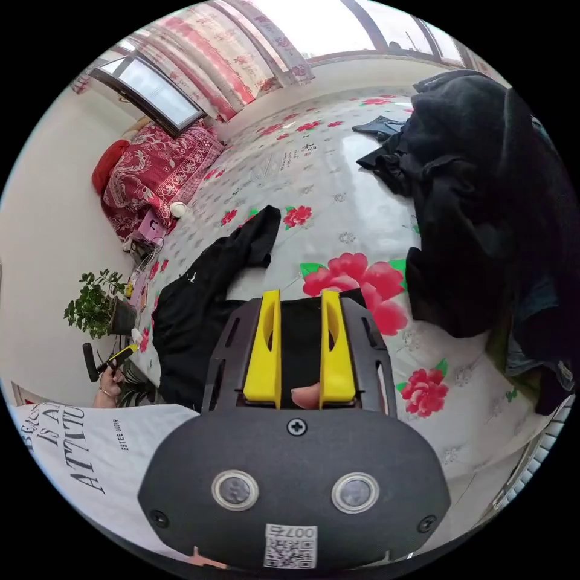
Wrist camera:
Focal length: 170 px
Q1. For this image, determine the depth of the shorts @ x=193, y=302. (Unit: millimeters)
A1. 511 millimeters

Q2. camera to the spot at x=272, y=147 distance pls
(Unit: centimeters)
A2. 76.5 centimeters

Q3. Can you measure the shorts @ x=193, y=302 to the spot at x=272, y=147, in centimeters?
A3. 94.6 centimeters

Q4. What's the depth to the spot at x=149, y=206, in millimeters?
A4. 828 millimeters

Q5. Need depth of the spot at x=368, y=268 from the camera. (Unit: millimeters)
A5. 330 millimeters

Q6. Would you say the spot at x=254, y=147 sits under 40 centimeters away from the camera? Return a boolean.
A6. false

